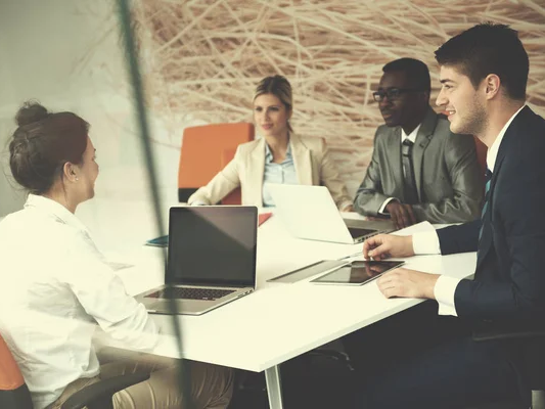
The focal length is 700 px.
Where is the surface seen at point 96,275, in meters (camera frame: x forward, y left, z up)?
(0.78, 0.20, -0.08)

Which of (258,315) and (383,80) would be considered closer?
(258,315)

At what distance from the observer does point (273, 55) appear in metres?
4.85

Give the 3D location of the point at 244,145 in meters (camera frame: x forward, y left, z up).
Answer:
(3.55, 0.14, 0.30)

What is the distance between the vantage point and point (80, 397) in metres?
1.21

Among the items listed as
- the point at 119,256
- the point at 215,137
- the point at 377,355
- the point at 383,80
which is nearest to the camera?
the point at 119,256

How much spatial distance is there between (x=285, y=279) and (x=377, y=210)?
0.92m

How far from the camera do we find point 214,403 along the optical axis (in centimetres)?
149

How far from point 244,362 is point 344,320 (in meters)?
0.31

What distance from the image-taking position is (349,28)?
451cm

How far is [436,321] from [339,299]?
0.83 m

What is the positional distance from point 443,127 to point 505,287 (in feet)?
4.84

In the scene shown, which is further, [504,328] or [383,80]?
[383,80]

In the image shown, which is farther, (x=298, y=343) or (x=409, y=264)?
(x=409, y=264)

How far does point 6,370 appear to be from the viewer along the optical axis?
1.16m

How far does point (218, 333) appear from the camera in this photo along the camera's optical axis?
5.16ft

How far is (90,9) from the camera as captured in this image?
0.39 m

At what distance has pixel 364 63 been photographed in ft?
14.7

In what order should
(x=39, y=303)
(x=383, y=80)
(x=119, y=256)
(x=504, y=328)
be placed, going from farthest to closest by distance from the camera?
(x=383, y=80) → (x=504, y=328) → (x=39, y=303) → (x=119, y=256)

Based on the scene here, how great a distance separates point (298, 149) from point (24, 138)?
3.04 metres

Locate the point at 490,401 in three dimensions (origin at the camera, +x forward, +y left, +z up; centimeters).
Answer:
(165, -51, -46)

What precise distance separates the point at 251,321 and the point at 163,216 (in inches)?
50.7

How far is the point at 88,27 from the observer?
1.28ft
